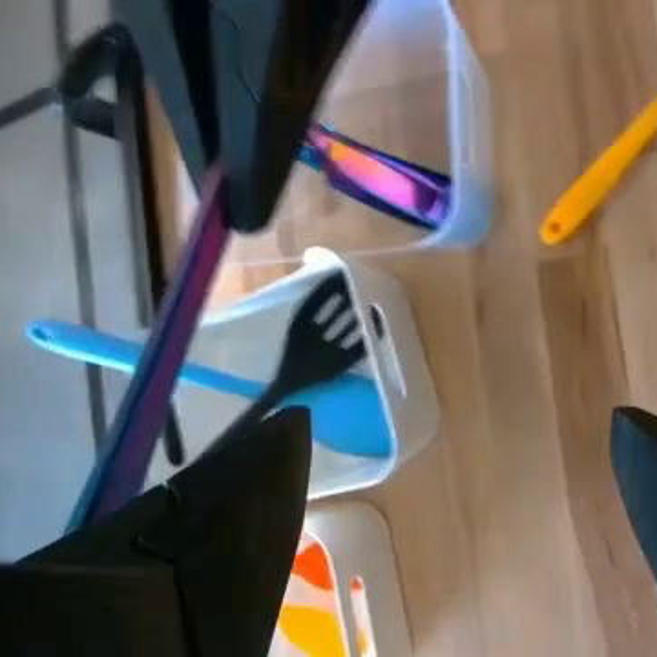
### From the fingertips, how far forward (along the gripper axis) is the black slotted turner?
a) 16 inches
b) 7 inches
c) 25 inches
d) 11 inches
d)

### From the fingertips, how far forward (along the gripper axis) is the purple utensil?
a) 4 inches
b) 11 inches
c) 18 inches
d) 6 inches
b)

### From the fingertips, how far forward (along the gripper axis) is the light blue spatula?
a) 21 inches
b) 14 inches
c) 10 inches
c)

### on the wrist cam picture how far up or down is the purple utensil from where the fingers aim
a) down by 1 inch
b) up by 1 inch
b)

